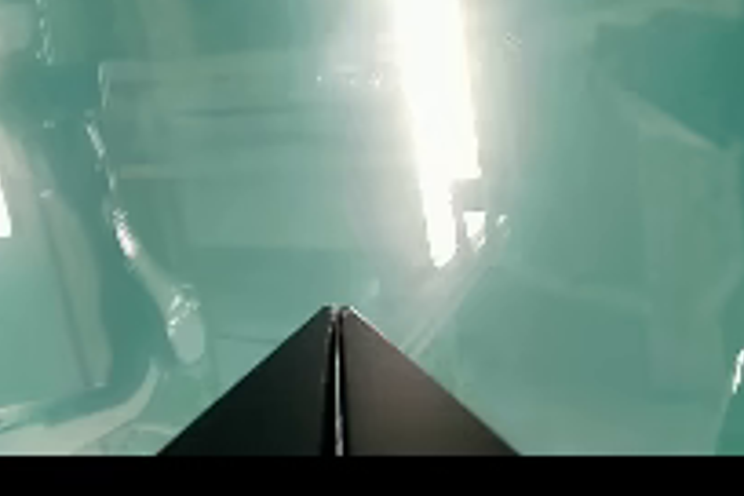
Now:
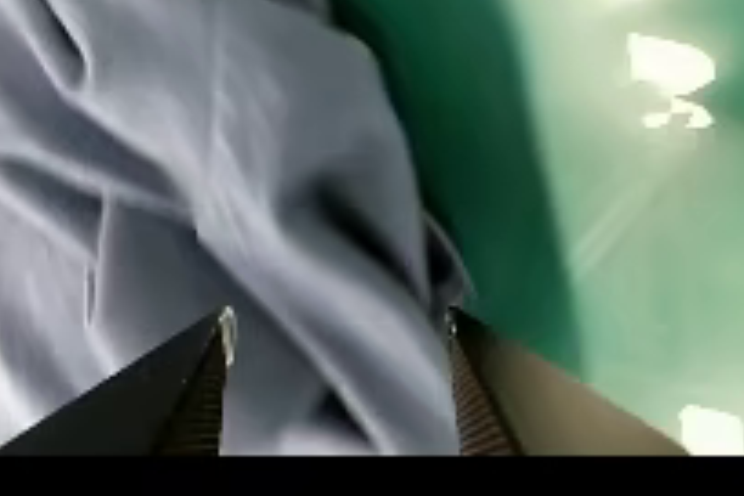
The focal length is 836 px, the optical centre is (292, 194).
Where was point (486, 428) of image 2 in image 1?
on the gripper
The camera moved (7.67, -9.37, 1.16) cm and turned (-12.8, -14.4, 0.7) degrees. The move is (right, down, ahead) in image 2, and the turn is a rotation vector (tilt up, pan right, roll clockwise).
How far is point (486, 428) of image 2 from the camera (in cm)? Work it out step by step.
Same point in image 1: it moves with the camera, so can't triangulate
Depth by eye ~ 16.1 cm
